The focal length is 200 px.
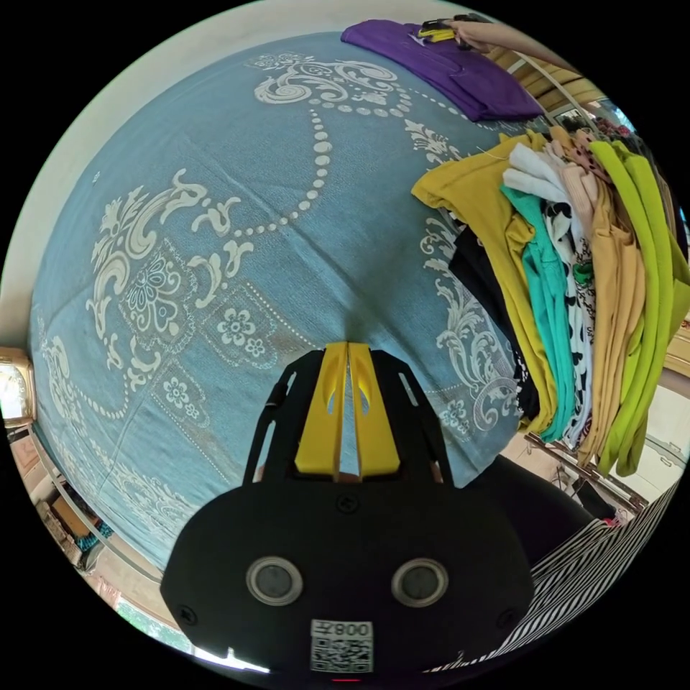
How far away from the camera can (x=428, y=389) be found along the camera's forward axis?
0.212 m

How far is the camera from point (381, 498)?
1.90 inches

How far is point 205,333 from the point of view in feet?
0.577
